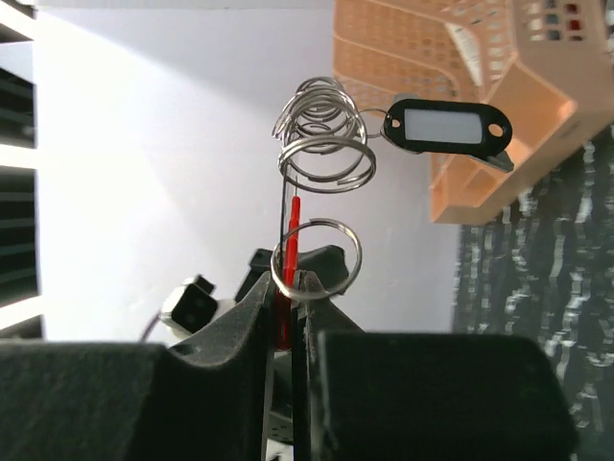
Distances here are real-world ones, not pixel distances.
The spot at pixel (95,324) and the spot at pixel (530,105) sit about 932 mm from each other.
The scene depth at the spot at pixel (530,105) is 415 mm.
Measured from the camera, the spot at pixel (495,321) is 574 mm away.
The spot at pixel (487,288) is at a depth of 609 mm.
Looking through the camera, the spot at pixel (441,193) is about 639 mm away.
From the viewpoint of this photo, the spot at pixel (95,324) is 864 mm away.
